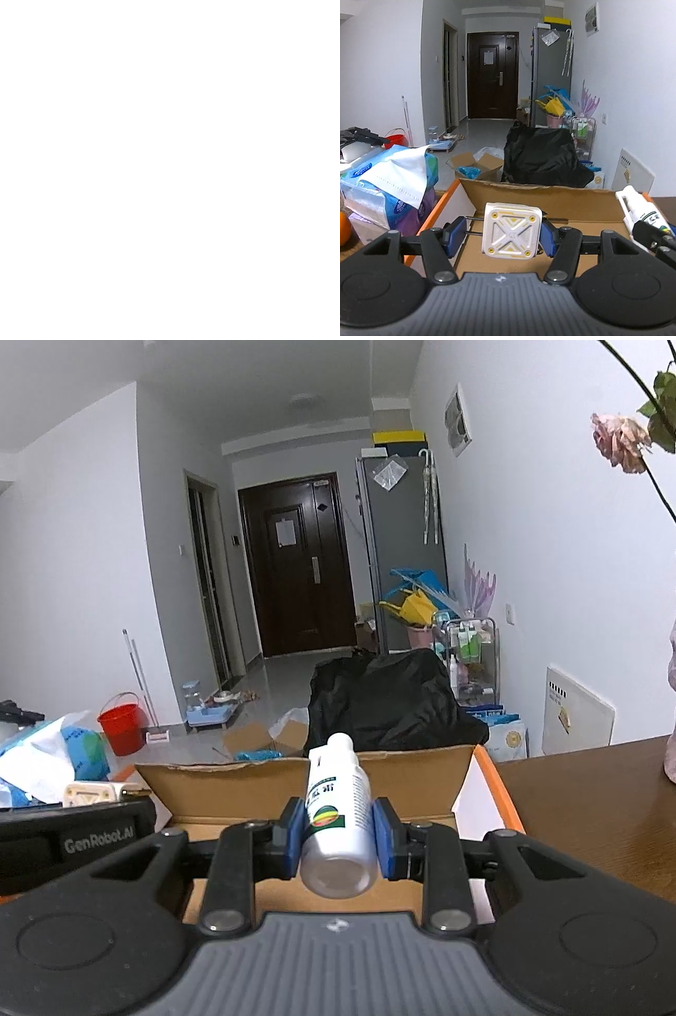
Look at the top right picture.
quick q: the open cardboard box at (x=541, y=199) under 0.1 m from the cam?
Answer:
nope
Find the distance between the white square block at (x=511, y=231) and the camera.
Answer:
0.124 m
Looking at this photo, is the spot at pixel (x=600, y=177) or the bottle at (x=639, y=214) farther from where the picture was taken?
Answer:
the spot at pixel (x=600, y=177)
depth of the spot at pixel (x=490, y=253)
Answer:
0.125 m
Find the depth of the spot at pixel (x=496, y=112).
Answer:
4.357 m
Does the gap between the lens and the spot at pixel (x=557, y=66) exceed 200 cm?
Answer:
yep
